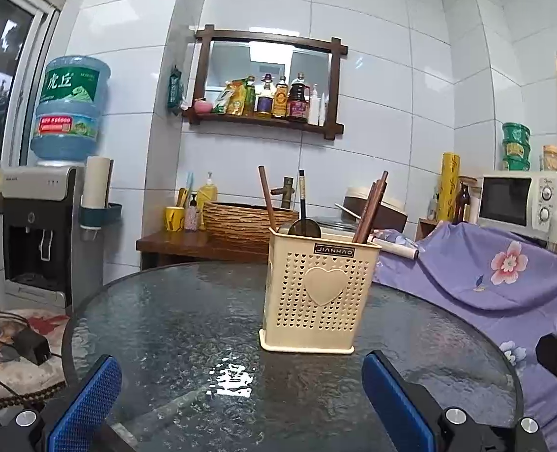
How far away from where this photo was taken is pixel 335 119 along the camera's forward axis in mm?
1431

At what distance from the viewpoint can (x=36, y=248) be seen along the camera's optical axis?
30.59 inches

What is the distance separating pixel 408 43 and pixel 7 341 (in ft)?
7.00

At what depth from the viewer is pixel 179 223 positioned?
1302mm

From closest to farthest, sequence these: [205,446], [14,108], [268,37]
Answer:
[205,446], [14,108], [268,37]

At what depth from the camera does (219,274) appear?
2.324ft

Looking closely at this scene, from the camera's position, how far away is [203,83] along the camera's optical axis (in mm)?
1385

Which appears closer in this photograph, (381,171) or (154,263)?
(154,263)

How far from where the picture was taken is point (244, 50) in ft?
4.60

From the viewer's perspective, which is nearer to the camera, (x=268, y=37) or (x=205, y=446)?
(x=205, y=446)

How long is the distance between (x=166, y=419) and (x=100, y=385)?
183 millimetres

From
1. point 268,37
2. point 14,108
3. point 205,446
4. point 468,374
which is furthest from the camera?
point 268,37

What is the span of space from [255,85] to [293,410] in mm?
1424

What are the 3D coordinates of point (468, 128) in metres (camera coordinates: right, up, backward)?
(1.052, 0.565, -1.368)

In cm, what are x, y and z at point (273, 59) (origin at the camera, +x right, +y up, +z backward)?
(-0.4, 87.9, -141.8)

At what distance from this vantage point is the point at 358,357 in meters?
0.39

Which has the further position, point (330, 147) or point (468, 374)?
point (330, 147)

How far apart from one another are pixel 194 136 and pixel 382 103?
1.00m

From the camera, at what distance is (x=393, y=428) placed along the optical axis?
7.9cm

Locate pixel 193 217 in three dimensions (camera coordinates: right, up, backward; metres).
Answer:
(-0.379, 0.043, -1.319)

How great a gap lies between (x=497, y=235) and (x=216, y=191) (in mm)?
1260

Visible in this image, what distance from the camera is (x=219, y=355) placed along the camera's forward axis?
345mm

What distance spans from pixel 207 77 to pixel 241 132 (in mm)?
360
